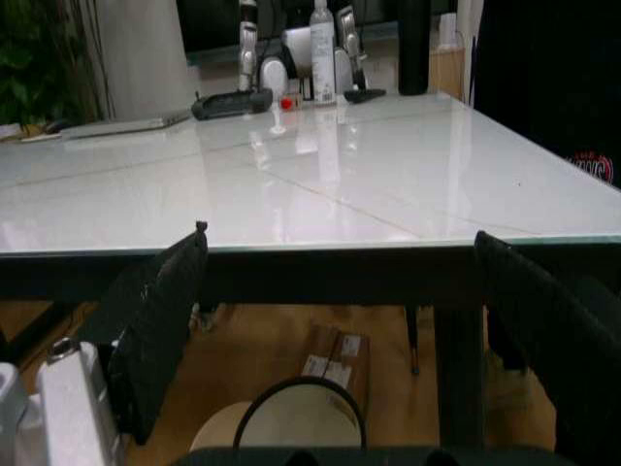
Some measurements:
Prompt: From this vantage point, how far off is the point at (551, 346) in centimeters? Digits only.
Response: 8.7

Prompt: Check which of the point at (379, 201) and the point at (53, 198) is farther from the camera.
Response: point at (53, 198)

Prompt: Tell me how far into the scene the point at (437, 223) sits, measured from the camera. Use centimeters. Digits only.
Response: 21.7

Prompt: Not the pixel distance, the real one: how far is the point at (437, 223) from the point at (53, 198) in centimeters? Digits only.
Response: 45.0

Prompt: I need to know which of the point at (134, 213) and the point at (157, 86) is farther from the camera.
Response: point at (157, 86)

